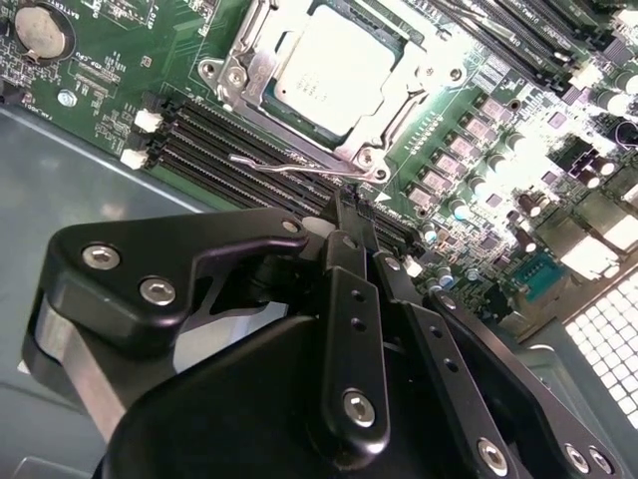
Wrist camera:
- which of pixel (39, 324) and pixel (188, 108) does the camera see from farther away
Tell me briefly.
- Looks like pixel (188, 108).
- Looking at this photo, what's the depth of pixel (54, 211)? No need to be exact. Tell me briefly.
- Its depth is about 21 centimetres.
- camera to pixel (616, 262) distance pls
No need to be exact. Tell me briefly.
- It's roughly 19 centimetres from the lens.
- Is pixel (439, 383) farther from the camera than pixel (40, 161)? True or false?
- False.
